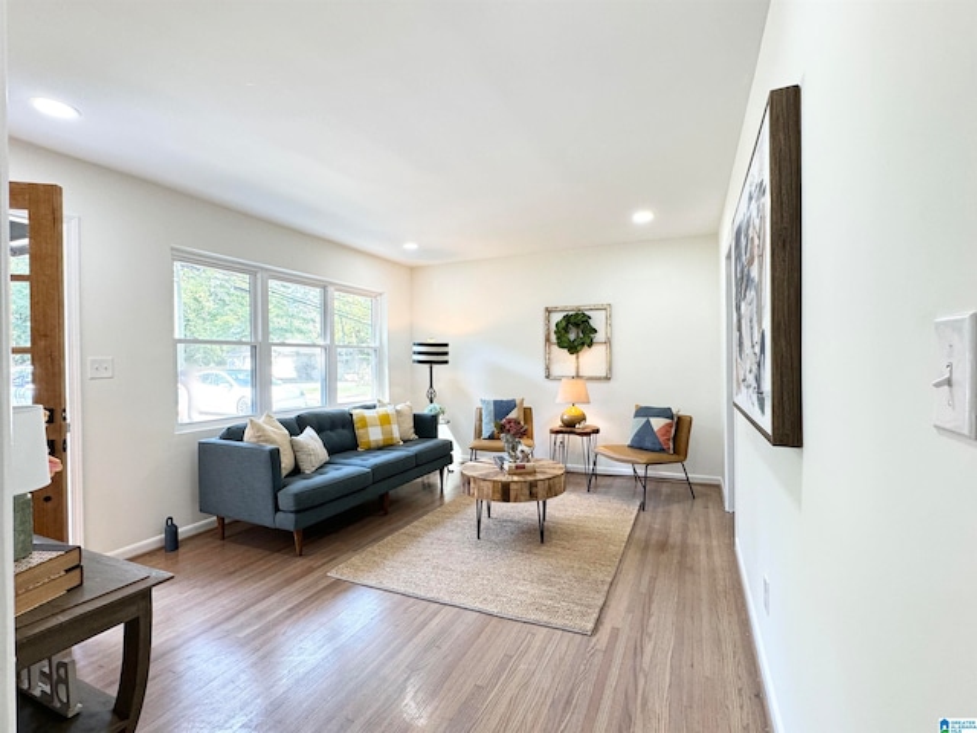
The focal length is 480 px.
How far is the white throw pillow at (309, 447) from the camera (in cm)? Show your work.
Endpoints: (294, 436), (316, 470)
Physical size ≈ 30.3 cm
Size in the image = √((316 - 294)² + (470 - 436)²) = 40 px
Depth = focal length · physical size / size in the image = 480 · 30.3 / 40 = 363.6 cm
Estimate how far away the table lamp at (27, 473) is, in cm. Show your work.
Endpoints: (22, 405), (29, 554)
Physical size ≈ 34.3 cm
Size in the image = √((29 - 22)² + (554 - 405)²) = 149 px
Depth = focal length · physical size / size in the image = 480 · 34.3 / 149 = 110.5 cm
